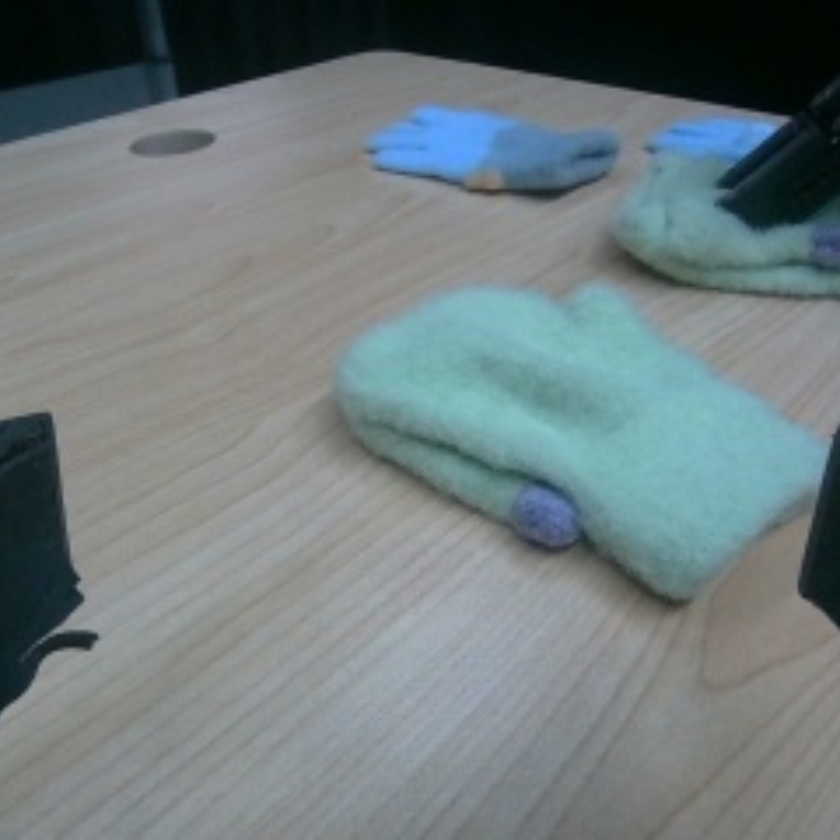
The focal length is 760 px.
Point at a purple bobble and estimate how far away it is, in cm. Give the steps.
Location: (547, 519)
Opposite edges: (520, 494), (570, 543)
Span in pixels = sqrt((570 - 520)^2 + (543 - 494)^2) = 70 px
True span ≈ 1.5 cm
Distance = focal length * true span / span in pixels = 760 * 1.5 / 70 = 16.3 cm
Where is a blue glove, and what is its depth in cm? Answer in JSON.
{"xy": [481, 148], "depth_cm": 37.2}
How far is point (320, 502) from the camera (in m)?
0.19
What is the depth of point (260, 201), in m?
0.36
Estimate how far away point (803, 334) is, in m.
0.24
